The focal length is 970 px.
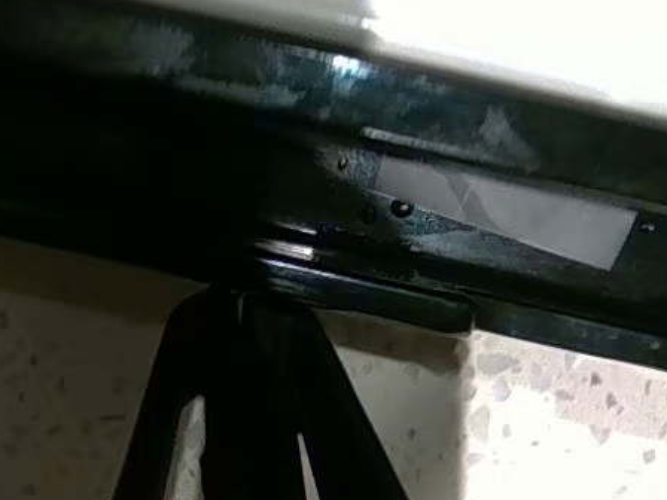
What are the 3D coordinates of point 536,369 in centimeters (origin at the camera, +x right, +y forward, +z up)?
(3.4, 17.2, -2.1)

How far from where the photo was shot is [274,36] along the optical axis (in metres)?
0.092

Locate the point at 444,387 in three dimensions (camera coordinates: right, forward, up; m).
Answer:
(0.018, 0.170, -0.024)

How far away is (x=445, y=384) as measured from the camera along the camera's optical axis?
0.557 ft

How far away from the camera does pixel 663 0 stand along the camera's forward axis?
0.098 meters

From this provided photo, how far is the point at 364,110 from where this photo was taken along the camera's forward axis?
3.70 inches

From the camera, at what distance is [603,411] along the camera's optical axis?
0.574 feet

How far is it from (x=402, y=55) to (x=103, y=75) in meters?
0.028

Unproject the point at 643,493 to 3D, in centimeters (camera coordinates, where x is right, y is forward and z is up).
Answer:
(5.3, 17.7, -4.3)

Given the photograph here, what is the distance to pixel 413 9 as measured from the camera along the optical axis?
94 mm

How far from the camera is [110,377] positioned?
160 millimetres

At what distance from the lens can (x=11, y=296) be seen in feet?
0.513

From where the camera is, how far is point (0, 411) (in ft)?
0.515
